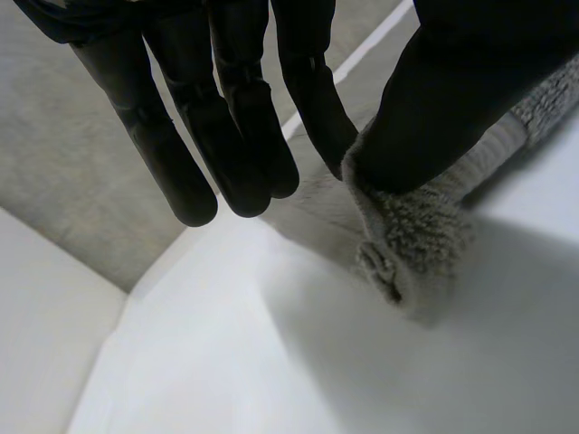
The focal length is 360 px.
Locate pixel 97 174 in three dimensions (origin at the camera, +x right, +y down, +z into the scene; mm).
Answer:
(-305, -73, 557)

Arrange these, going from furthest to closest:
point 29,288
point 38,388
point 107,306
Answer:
point 107,306 → point 29,288 → point 38,388

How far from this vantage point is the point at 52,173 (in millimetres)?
540

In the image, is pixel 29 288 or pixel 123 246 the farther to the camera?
pixel 123 246

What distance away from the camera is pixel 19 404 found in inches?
13.03

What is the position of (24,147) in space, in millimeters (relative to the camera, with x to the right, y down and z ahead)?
(-395, -108, 523)

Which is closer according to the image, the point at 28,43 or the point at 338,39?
the point at 28,43

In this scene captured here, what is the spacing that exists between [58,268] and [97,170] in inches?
6.23

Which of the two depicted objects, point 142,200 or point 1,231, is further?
point 142,200

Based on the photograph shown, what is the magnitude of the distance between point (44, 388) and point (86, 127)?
367mm

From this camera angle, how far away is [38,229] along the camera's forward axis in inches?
21.76

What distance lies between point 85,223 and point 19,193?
0.327 ft

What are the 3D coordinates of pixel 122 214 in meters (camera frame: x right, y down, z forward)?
(-0.275, -0.009, 0.581)

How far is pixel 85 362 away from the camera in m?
0.413

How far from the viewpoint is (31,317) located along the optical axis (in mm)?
411

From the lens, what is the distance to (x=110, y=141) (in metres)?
0.551

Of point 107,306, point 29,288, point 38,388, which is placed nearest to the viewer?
point 38,388

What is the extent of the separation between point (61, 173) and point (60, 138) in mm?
52

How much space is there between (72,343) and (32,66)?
39.1cm

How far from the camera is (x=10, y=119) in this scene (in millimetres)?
510

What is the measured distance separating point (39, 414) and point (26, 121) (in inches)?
15.93

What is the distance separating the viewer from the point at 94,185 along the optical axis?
0.560m

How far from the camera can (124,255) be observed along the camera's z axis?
0.597 m
